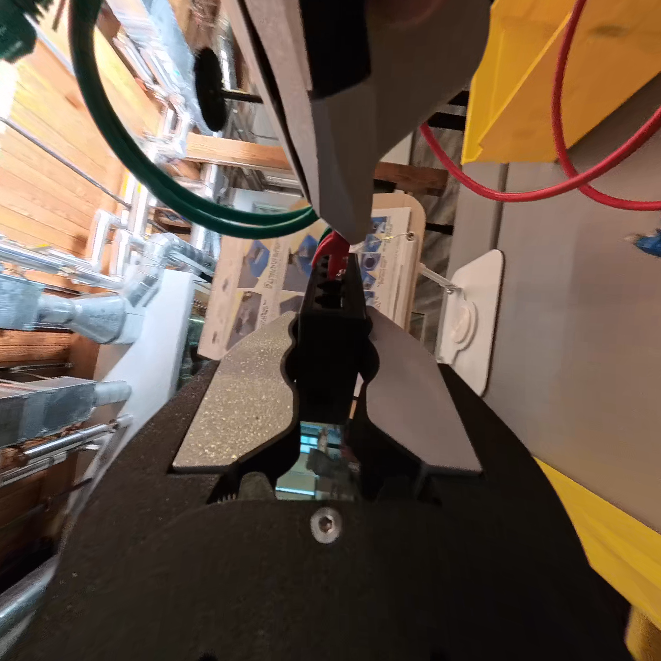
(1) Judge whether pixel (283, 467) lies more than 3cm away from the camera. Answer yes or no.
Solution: yes
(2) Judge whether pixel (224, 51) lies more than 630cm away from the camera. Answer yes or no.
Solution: no
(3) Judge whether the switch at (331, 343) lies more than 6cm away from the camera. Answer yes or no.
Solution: yes
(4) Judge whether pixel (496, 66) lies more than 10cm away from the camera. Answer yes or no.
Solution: yes
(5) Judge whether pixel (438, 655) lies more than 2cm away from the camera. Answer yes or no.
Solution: yes
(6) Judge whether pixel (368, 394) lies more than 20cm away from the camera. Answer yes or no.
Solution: no
